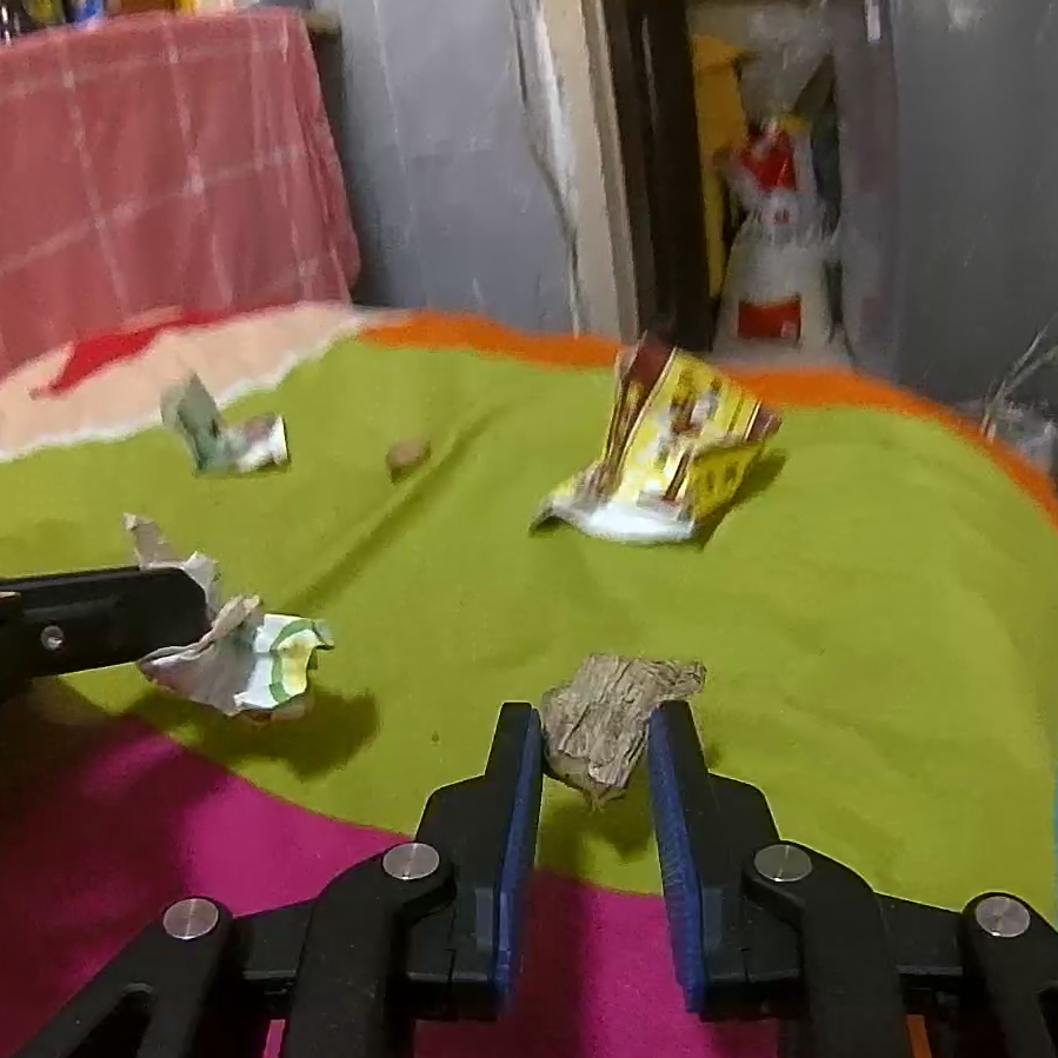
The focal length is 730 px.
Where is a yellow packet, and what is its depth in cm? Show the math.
Pixel: (666, 457)
Opposite edges: (605, 436), (730, 505)
Span in pixels = √((730 - 605)² + (505 - 436)²) = 143 px
True span ≈ 4.5 cm
Distance from the camera = focal length · true span / span in pixels = 730 · 4.5 / 143 = 23.0 cm
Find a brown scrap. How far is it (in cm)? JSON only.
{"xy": [610, 699], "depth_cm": 12.8}
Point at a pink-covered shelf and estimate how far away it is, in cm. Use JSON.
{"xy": [48, 186], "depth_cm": 31.4}
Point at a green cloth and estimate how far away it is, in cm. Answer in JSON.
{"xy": [826, 600], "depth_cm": 18.5}
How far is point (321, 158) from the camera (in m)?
0.574
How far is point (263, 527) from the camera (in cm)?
23.2
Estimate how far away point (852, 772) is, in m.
0.139
